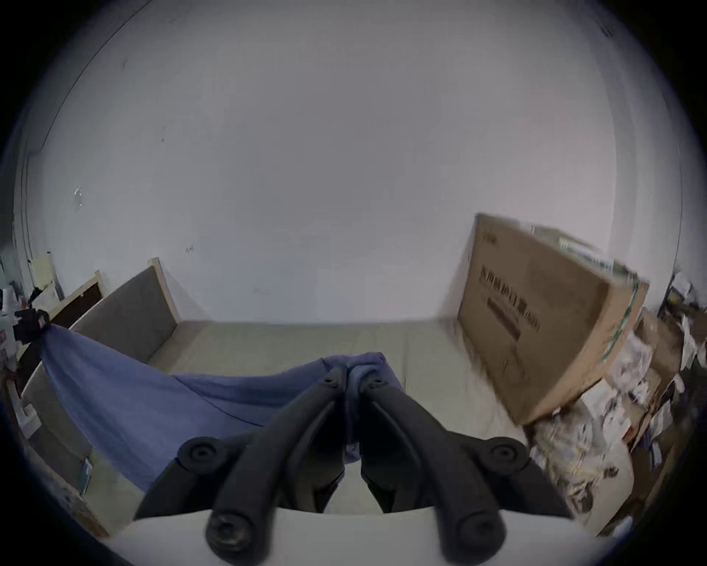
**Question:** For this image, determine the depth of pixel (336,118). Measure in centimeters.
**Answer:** The distance from the camera to pixel (336,118) is 56.8 cm.

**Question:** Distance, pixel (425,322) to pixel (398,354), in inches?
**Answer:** The vector from pixel (425,322) to pixel (398,354) has a length of 9.7 in.

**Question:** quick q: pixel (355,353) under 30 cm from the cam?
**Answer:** no

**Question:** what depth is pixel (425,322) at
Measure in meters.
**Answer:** From the viewpoint of this photo, pixel (425,322) is 0.918 m away.

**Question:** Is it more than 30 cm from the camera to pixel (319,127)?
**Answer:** yes

